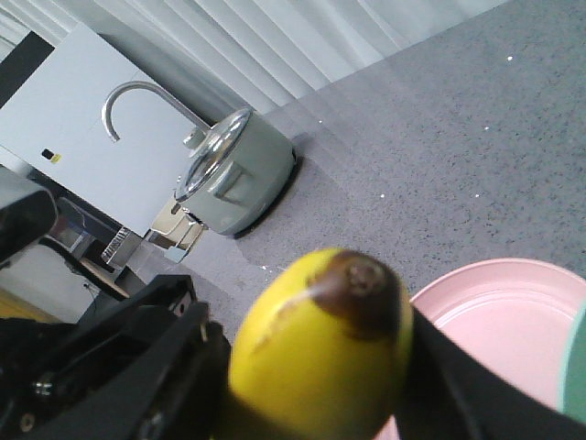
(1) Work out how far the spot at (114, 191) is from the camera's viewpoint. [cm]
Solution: About 164.3 cm.
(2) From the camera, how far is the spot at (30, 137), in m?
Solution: About 1.530 m.
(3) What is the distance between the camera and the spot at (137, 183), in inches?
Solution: About 65.5 in.
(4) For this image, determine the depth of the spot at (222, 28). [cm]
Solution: About 114.0 cm.
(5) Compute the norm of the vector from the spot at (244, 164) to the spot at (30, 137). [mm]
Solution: About 1088 mm.
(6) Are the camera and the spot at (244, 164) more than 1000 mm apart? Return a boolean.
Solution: False
